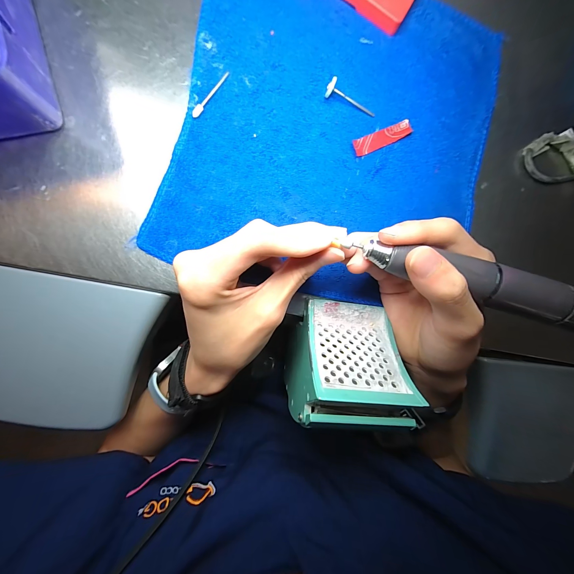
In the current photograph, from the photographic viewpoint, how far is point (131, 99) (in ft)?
0.660

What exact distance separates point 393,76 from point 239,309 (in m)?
0.245

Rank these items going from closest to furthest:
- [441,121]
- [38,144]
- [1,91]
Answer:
[1,91] → [38,144] → [441,121]

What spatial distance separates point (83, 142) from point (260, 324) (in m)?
0.202

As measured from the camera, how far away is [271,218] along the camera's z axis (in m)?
0.216

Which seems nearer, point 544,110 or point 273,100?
point 273,100

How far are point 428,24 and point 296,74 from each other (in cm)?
13.1

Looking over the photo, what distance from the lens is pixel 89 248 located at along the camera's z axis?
0.669ft

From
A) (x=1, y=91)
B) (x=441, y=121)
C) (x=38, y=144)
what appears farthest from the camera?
(x=441, y=121)

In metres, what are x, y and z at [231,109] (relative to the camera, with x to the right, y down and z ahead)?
(-0.046, -0.147, 0.209)

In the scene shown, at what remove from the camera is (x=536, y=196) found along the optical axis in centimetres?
24.4

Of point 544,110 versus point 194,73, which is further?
point 544,110

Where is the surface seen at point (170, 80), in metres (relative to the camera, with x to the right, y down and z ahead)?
(-0.094, -0.167, 0.204)

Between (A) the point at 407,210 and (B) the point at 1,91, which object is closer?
(B) the point at 1,91

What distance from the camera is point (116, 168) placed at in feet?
0.661

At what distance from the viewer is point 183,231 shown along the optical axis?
0.695 feet

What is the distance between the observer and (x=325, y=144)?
0.717 ft

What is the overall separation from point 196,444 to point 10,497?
0.151 meters

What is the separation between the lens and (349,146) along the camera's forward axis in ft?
0.723

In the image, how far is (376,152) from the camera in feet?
0.731

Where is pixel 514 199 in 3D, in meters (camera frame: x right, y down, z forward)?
(0.220, -0.085, 0.243)

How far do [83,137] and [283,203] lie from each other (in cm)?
16.5

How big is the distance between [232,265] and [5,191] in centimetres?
20.8
